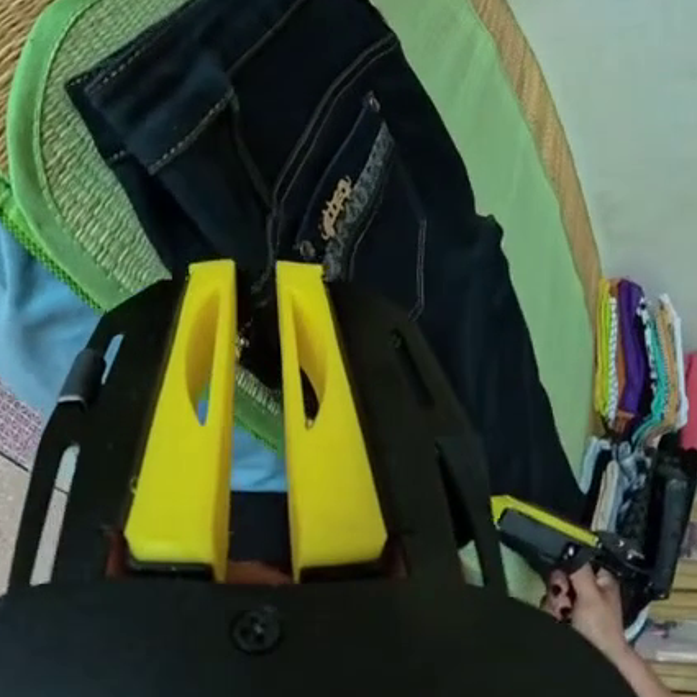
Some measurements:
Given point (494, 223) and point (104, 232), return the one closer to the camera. point (104, 232)
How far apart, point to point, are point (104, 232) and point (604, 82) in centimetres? 122.3 cm
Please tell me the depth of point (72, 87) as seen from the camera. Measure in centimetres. 17.3 cm
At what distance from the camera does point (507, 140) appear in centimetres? 73.7 cm
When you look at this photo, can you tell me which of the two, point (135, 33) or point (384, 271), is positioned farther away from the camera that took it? point (384, 271)
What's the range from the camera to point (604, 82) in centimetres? 94.7 cm
